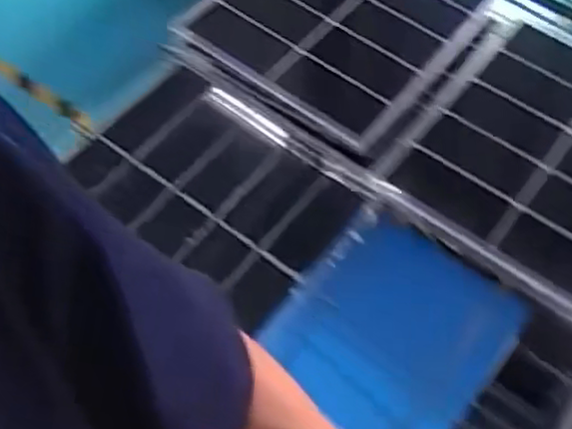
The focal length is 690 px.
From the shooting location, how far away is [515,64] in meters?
0.81

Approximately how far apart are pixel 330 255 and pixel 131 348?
46.1cm

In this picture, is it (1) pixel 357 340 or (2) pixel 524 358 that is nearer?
(1) pixel 357 340

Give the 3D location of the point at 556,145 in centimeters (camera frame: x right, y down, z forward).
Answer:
(30.1, -7.7, 73.3)

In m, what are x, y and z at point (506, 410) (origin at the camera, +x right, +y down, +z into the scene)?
(0.250, 0.222, 0.756)

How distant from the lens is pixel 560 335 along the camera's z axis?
0.77 meters

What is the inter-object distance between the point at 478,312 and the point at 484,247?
66mm

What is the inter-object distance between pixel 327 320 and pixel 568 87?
39.9 cm

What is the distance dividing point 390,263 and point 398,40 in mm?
301

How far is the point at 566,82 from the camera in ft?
2.57

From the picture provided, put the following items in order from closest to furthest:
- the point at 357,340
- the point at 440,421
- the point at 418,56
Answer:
the point at 440,421 < the point at 357,340 < the point at 418,56

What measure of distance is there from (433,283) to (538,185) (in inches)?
6.24

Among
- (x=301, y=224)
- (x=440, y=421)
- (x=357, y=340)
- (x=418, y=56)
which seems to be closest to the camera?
(x=440, y=421)

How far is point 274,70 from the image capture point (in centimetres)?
87.4

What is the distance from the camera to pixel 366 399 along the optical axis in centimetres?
64.1

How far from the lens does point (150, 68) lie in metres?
0.89

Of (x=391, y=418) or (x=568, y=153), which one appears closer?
(x=391, y=418)

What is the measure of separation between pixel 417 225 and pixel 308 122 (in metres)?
0.18

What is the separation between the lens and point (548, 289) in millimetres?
659

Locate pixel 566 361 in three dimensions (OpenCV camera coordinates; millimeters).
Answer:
(324, 171, 762)

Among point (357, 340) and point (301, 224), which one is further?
point (301, 224)

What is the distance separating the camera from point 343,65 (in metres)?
0.83

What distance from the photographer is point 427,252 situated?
0.72m
